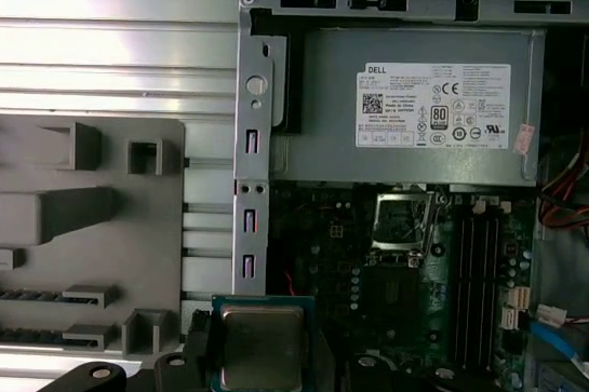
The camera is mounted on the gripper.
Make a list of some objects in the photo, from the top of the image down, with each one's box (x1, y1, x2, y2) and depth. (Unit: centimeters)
- green motherboard: [268, 183, 535, 392]; 36.2 cm
- black RAM slot: [449, 209, 500, 373]; 35.7 cm
- blue cable: [531, 321, 577, 360]; 32.7 cm

